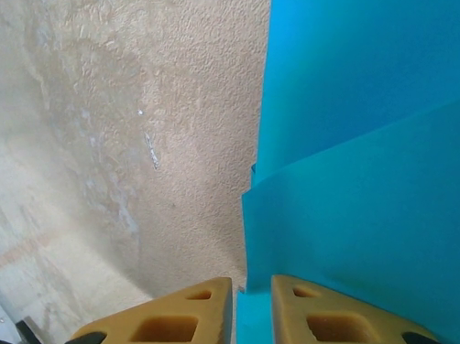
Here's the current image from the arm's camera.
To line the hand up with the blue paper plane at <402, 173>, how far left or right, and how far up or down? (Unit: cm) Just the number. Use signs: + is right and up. (2.6, 4.2)
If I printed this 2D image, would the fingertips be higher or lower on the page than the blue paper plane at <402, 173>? lower
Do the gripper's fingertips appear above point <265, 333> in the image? yes
